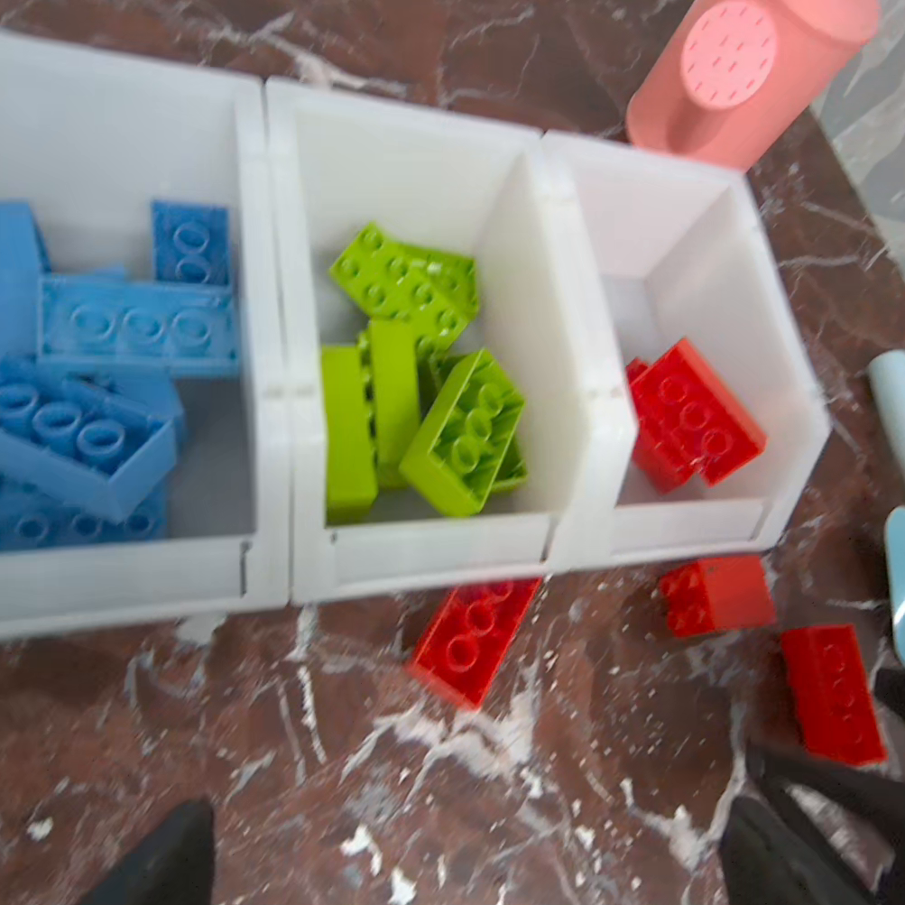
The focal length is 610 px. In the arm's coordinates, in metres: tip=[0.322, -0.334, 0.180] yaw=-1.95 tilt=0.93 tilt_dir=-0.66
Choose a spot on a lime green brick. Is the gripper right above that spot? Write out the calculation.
Lime green brick: at (466, 430)
Going straight down, the gripper lands at: (315, 802)
Offset right in the picture ≈ 0.041 m
Offset up in the picture ≈ 0.127 m
Picture right, in the arm's axes = (cos(yaw), sin(yaw)) = (cos(-1.95), sin(-1.95)) = (-0.370, -0.929)
Picture up, in the arm's axes = (-sin(yaw), cos(yaw)) = (0.929, -0.370)
Move = offset right · picture right + offset up · picture up = 0.041 · (-0.370, -0.929) + 0.127 · (0.929, -0.370) = (0.103, -0.085) m
New position = tip + move = (0.322, -0.334) + (0.103, -0.085) = (0.425, -0.419) m
Distance to move = √(0.103² + (-0.085)²) = 0.134 m
Lined up (within 0.02 m)? 0.134 ≥ 0.02, so no
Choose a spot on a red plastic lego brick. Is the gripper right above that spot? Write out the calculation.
Red plastic lego brick: at (466, 641)
Going straight down, the gripper lands at: (315, 802)
Offset right in the picture ≈ 0.054 m
Offset up in the picture ≈ 0.056 m
Picture right, in the arm's axes = (cos(yaw), sin(yaw)) = (cos(-1.95), sin(-1.95)) = (-0.370, -0.929)
Picture up, in the arm's axes = (-sin(yaw), cos(yaw)) = (0.929, -0.370)
Move = offset right · picture right + offset up · picture up = 0.054 · (-0.370, -0.929) + 0.056 · (0.929, -0.370) = (0.032, -0.071) m
New position = tip + move = (0.322, -0.334) + (0.032, -0.071) = (0.354, -0.405) m
Distance to move = √(0.032² + (-0.071)²) = 0.078 m
Lined up (within 0.02 m)? 0.078 ≥ 0.02, so no
